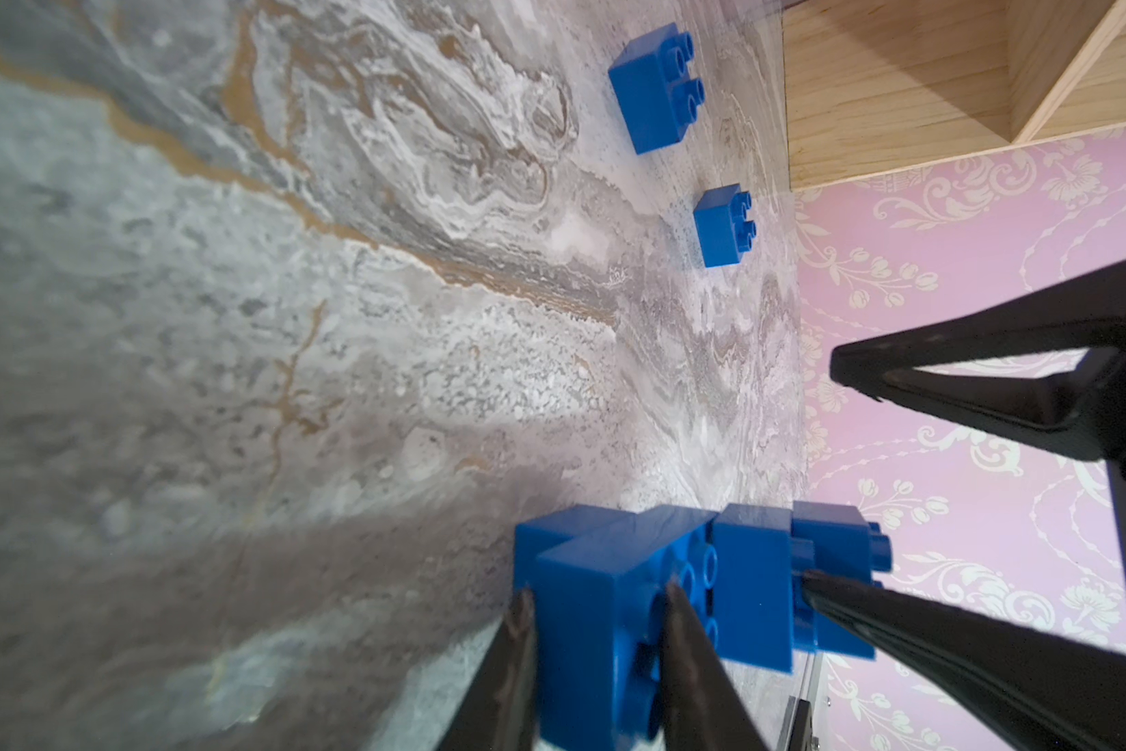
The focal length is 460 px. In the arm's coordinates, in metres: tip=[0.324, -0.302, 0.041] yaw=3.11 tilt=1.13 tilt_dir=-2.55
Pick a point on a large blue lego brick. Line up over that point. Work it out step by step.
Large blue lego brick: at (602, 574)
Going straight down, the gripper lands at: (494, 579)
Offset right in the image ~ -0.009 m, ignoring height (the point only appears right of the landing spot because of the viewpoint)
Offset up in the image ~ 0.011 m
Image right, in the arm's axes = (cos(yaw), sin(yaw)) = (cos(3.11), sin(3.11)) = (-1.000, 0.032)
Image up, in the arm's axes = (-sin(yaw), cos(yaw)) = (-0.032, -1.000)
Move = offset right * image right + offset up * image up = -0.009 * (-1.000, 0.032) + 0.011 * (-0.032, -1.000) = (0.009, -0.011) m
Target = tip + move = (0.324, -0.302) + (0.009, -0.011) = (0.333, -0.313) m
Distance to move = sqrt(0.009**2 + (-0.011)**2) = 0.014 m
Lined up before the move (within 0.02 m)? 0.014 < 0.02, so yes
